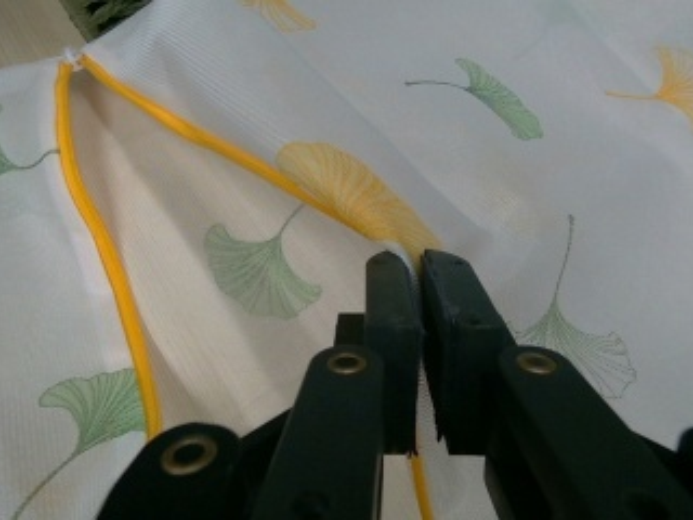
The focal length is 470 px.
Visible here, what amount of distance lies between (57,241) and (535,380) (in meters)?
0.20

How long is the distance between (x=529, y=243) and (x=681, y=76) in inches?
5.02

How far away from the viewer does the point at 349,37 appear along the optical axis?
0.24 meters

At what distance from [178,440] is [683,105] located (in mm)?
270

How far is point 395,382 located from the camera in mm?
79

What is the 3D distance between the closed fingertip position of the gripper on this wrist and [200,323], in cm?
10.8

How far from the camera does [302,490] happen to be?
0.162ft

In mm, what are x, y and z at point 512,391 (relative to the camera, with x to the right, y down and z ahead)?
(23, 18, 64)

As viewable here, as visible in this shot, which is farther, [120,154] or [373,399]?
[120,154]

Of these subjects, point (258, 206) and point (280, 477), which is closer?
point (280, 477)

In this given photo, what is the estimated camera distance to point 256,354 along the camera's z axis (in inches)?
7.28

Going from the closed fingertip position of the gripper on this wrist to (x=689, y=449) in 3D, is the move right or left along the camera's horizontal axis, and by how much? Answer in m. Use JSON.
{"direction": "right", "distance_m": 0.028}

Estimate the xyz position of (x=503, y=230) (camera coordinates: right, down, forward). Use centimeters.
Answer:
(6.8, -1.3, 20.1)

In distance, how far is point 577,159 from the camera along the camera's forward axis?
0.21 meters

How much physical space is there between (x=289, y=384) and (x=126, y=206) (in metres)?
0.10

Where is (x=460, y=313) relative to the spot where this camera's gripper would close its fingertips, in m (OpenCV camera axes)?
(0.005, 0.003, -0.032)

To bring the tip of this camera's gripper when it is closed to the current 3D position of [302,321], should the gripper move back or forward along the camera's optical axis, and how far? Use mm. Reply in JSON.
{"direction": "forward", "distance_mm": 78}

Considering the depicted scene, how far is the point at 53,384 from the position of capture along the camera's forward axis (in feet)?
0.59

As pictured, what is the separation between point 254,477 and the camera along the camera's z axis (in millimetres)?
64

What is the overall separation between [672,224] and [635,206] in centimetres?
1.8

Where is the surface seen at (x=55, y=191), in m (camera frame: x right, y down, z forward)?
(-0.127, -0.030, 0.212)

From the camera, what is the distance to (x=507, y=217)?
203 millimetres

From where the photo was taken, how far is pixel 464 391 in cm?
7.7

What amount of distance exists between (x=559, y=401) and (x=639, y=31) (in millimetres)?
255
